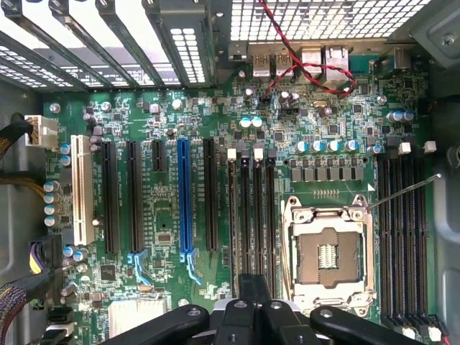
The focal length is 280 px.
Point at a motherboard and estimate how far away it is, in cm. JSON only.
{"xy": [187, 190], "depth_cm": 22.7}
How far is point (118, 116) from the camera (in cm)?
23.1
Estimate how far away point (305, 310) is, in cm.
23.0
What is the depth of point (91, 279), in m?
0.232
